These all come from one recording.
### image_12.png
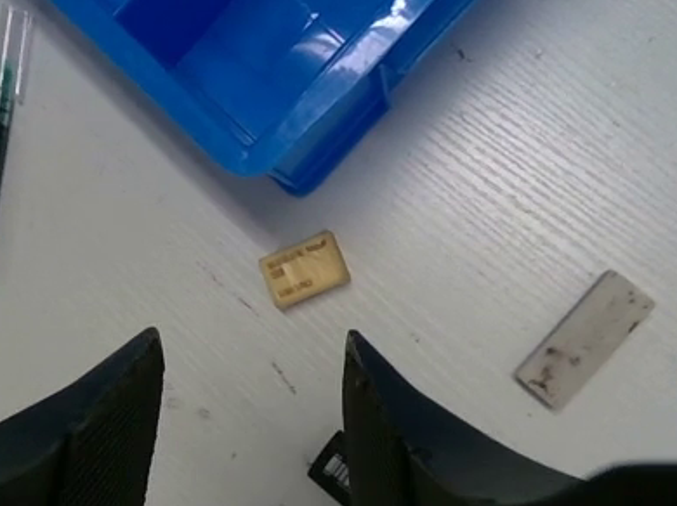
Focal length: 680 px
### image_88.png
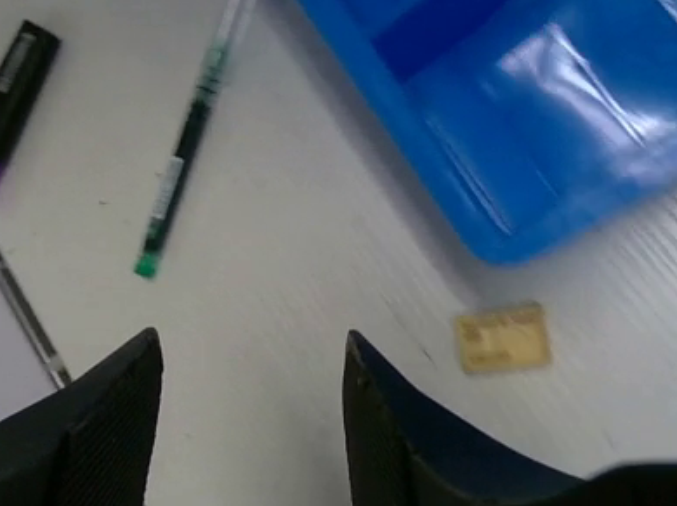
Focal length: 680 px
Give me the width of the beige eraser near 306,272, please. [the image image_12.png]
0.9 in
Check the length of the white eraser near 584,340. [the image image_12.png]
2.2 in
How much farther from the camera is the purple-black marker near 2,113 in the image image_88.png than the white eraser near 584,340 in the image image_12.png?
3.7 in
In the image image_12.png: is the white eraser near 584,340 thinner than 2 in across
yes
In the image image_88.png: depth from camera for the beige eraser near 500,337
10.0 in
